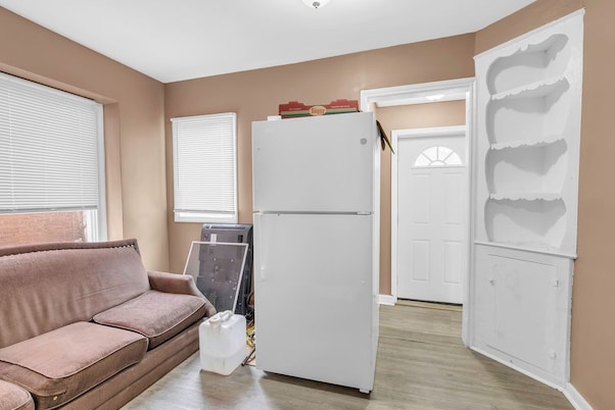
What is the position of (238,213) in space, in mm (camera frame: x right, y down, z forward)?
(-778, 99, 3351)

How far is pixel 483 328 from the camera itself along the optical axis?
2458 millimetres

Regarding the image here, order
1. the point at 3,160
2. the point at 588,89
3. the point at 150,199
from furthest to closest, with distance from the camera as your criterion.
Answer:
1. the point at 150,199
2. the point at 3,160
3. the point at 588,89

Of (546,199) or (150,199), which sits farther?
(150,199)

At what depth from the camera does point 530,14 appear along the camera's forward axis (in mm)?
2179

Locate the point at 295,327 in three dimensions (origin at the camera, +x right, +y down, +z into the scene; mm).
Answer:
(-81, 827, 1996)

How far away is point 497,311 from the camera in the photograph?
7.77ft

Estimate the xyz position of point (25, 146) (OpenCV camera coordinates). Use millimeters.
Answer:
(-2238, -464, 2339)

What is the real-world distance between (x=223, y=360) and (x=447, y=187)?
9.87ft

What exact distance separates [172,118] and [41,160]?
139 cm

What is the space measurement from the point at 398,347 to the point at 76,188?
3.25 meters

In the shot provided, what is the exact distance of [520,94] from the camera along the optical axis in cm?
224

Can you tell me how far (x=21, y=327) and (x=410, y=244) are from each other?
3.61 m

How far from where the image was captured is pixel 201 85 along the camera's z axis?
3.45m

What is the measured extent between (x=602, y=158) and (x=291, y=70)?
2.57 meters

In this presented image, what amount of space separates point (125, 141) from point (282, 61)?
1.81 meters

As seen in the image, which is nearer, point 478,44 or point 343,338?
point 343,338

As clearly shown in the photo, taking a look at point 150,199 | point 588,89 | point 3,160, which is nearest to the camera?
point 588,89

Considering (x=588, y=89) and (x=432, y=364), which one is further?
(x=432, y=364)

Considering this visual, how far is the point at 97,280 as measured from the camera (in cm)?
231

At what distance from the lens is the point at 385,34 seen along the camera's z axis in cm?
259

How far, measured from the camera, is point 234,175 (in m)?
3.31

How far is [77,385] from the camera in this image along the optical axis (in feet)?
4.97
